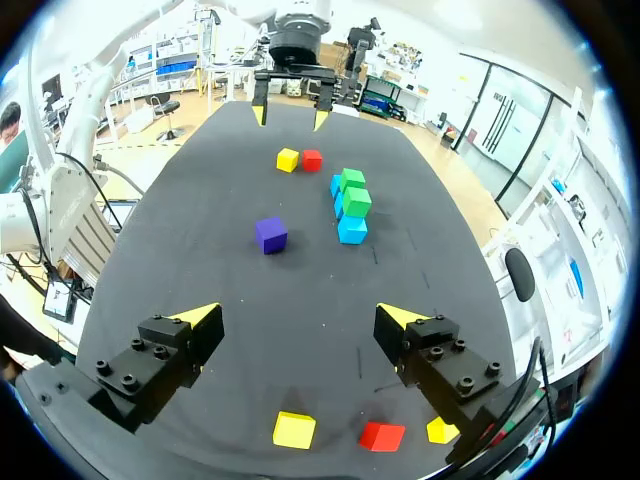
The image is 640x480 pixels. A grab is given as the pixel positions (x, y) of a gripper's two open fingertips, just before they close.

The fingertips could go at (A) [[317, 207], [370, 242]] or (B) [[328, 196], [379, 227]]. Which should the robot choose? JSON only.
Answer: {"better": "B", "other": "slips"}

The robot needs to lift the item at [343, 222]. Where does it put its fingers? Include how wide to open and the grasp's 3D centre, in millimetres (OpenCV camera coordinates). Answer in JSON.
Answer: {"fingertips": [[335, 214], [370, 218]], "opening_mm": 52, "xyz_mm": [66, -23, 288]}

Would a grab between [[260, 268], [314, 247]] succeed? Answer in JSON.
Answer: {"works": false, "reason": "misses"}

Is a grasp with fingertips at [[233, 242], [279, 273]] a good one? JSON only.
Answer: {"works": false, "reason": "slips"}

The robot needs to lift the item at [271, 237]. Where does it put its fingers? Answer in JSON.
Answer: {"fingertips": [[250, 245], [289, 234]]}

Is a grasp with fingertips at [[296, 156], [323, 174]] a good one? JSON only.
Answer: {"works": true}

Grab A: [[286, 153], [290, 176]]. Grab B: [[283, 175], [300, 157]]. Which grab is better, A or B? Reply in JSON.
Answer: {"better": "A", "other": "blocked"}

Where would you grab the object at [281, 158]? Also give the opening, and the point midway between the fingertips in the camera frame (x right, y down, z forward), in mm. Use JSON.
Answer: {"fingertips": [[272, 162], [298, 170]], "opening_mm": 52, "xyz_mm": [-38, -123, 377]}

